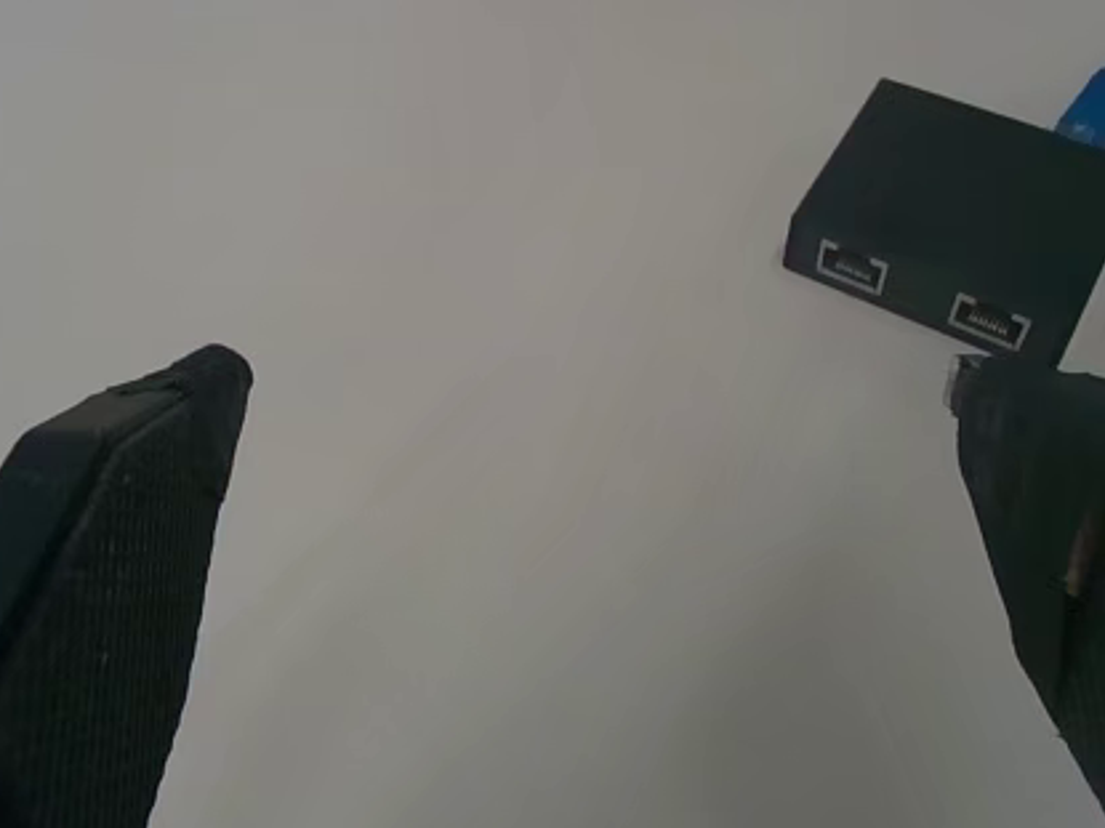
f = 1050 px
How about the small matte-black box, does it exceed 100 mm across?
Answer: no
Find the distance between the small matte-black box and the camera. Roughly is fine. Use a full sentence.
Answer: Measured from the camera, the small matte-black box is 194 mm away.
